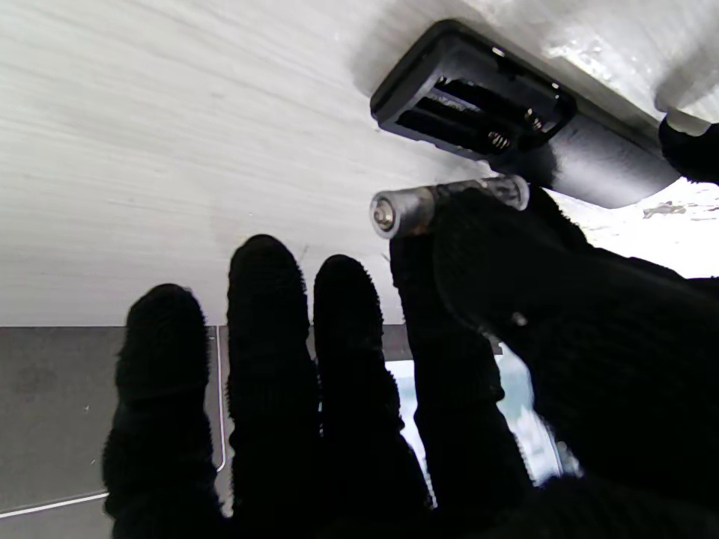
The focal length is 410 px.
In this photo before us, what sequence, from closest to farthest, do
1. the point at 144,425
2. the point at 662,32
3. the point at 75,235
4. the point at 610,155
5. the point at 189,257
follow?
the point at 144,425 < the point at 662,32 < the point at 610,155 < the point at 75,235 < the point at 189,257

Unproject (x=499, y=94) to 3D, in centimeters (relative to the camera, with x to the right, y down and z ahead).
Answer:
(4.0, -5.0, 11.5)

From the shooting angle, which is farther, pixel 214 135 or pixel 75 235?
pixel 75 235

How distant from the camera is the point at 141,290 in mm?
296

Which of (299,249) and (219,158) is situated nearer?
(219,158)

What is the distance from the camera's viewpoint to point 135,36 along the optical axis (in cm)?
9.9

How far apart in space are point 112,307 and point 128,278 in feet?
0.259

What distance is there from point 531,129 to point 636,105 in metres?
0.051

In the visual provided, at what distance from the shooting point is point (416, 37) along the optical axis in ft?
0.348

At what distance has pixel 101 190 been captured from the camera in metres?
0.162

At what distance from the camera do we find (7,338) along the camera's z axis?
0.356 metres

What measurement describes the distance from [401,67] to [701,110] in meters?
0.129

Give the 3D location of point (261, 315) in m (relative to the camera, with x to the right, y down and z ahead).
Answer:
(-0.022, 0.011, 0.095)

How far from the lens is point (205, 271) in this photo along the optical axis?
27.1 cm

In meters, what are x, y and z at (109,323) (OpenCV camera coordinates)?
(-0.225, 0.049, 0.387)

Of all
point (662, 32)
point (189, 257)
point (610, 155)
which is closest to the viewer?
point (662, 32)

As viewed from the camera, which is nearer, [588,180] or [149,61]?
[149,61]

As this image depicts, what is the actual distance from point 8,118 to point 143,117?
1.37 inches

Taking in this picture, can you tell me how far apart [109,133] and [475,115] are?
0.368 feet

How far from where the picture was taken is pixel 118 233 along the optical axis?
0.203 meters

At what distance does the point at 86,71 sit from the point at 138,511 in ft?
0.340

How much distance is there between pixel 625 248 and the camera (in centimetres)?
32.8

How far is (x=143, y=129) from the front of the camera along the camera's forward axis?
0.131 meters
